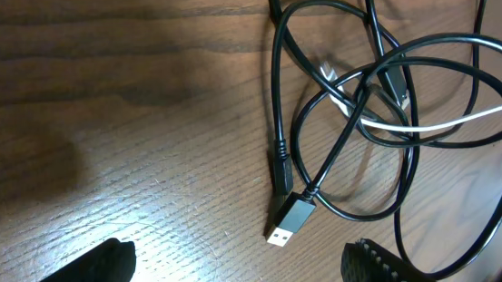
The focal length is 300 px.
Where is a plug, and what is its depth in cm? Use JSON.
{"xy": [298, 207], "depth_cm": 16.6}
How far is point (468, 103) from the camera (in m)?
0.290
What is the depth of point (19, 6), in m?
0.100
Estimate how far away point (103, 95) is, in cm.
11.7
